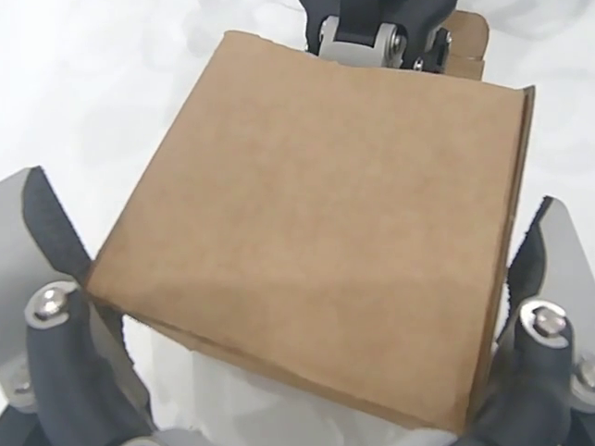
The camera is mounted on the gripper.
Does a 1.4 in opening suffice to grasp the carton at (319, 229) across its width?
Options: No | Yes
No
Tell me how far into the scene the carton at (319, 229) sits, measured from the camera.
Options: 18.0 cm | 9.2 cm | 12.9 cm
9.2 cm
